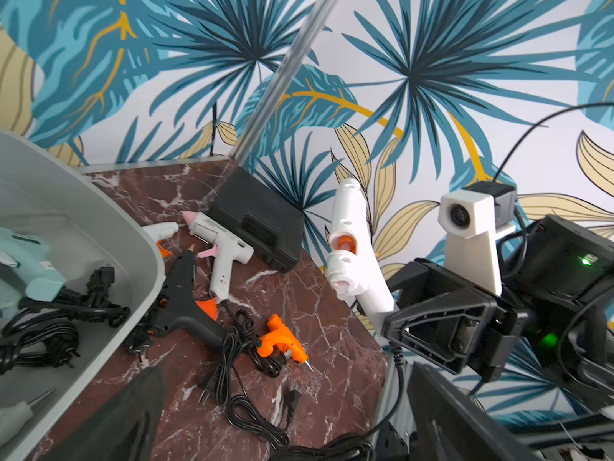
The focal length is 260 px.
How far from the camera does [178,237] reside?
496 millimetres

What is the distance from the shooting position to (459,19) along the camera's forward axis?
52.1 centimetres

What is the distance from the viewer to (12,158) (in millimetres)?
316

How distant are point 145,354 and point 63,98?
0.383 m

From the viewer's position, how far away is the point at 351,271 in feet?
0.583

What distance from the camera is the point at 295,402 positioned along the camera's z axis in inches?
17.46

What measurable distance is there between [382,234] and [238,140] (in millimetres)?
504

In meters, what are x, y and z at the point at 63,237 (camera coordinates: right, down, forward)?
(-0.362, 0.010, 0.352)

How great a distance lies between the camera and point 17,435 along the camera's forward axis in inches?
8.96

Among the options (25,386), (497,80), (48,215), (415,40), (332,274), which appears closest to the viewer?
(332,274)

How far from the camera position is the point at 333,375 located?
564 millimetres

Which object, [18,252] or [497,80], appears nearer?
[18,252]

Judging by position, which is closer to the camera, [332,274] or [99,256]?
[332,274]

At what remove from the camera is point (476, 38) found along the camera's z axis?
1.695 ft

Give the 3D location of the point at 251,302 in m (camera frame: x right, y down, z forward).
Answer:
(-0.118, 0.139, 0.527)

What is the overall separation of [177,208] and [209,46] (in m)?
0.308

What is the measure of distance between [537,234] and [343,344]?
474mm

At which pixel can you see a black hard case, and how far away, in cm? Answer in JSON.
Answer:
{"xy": [258, 223], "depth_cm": 59.5}
